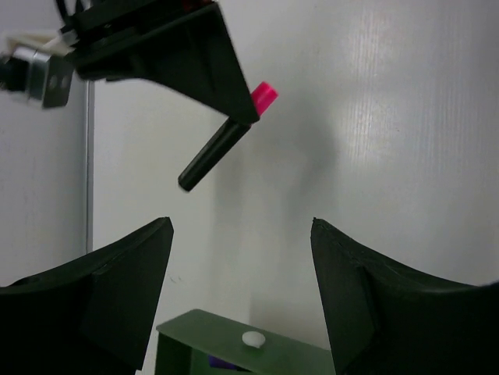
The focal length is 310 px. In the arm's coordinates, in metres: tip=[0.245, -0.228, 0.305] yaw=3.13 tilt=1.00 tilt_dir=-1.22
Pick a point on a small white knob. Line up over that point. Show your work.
Small white knob: pixel (253, 339)
Spot straight below the gripper: (354, 207)
Error right in the image ≈ -0.057 m
Error up in the image ≈ -0.115 m
Image right, in the arm's axes = (cos(yaw), sin(yaw)) = (cos(3.13), sin(3.13)) = (-1.000, 0.012)
Image up, in the arm's axes = (-sin(yaw), cos(yaw)) = (-0.012, -1.000)
Move = error right · image right + error up · image up = -0.057 · (-1.000, 0.012) + (-0.115) · (-0.012, -1.000) = (0.058, 0.114) m
Goal = tip + move = (0.245, -0.228) + (0.058, 0.114) = (0.303, -0.114) m
Distance to move = √(0.058² + 0.114²) = 0.128 m
Lined up already (within 0.02 m)? 0.128 ≥ 0.02, so no
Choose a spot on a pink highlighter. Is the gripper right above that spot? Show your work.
Pink highlighter: pixel (231, 132)
Spot straight below the gripper: (354, 207)
Error right in the image ≈ -0.049 m
Error up in the image ≈ 0.063 m
Image right, in the arm's axes = (cos(yaw), sin(yaw)) = (cos(3.13), sin(3.13)) = (-1.000, 0.012)
Image up, in the arm's axes = (-sin(yaw), cos(yaw)) = (-0.012, -1.000)
Move = error right · image right + error up · image up = -0.049 · (-1.000, 0.012) + 0.063 · (-0.012, -1.000) = (0.048, -0.064) m
Goal = tip + move = (0.245, -0.228) + (0.048, -0.064) = (0.293, -0.292) m
Distance to move = √(0.048² + (-0.064)²) = 0.080 m
Lined up (within 0.02 m)? 0.080 ≥ 0.02, so no
